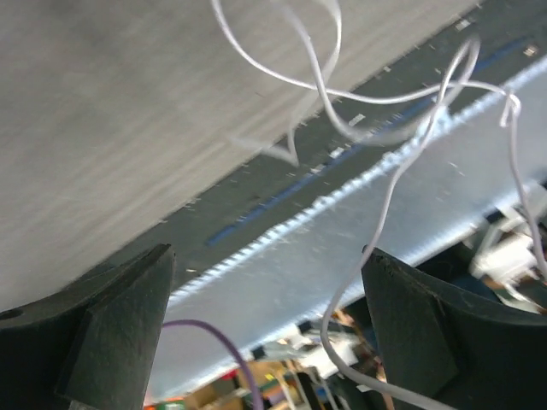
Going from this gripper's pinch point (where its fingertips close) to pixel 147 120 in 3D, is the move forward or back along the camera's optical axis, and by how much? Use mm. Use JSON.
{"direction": "forward", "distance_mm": 34}

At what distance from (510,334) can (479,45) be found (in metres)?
0.264

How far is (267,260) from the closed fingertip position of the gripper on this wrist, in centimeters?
24.6

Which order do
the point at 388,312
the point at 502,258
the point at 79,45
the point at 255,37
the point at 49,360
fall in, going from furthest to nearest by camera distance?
the point at 502,258, the point at 255,37, the point at 79,45, the point at 388,312, the point at 49,360

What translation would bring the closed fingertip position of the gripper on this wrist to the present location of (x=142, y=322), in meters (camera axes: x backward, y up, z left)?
(0.039, -0.020, 0.040)

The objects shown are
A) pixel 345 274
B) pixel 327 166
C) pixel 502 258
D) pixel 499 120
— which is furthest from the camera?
pixel 502 258

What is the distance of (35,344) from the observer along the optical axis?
60mm

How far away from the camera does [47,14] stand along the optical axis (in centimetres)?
12.8

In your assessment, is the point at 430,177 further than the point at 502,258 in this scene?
No

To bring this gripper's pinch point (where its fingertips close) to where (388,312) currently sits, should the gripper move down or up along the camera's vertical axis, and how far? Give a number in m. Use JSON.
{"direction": "down", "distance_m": 0.017}

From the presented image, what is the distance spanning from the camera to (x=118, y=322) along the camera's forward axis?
0.306 ft

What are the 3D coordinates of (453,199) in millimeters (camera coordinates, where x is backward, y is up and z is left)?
(-484, 11, -260)

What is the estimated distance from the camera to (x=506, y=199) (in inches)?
23.42

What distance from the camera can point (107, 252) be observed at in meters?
0.260

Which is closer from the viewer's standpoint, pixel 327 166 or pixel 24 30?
pixel 24 30

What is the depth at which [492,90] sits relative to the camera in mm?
303

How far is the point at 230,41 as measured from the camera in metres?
0.167

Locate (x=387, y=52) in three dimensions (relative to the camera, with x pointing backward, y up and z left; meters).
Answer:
(-0.216, 0.100, -0.073)

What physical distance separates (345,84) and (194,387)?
76.5cm

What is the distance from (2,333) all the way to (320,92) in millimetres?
206

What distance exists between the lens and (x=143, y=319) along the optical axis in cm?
11.1

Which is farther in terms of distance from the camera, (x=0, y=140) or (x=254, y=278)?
(x=254, y=278)

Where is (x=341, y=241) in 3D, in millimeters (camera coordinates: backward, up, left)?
(-433, -44, -87)

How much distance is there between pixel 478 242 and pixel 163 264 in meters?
0.793

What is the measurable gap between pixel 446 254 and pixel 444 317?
95.1 centimetres

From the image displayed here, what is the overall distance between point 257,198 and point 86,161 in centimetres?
13.5

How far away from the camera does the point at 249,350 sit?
0.697m
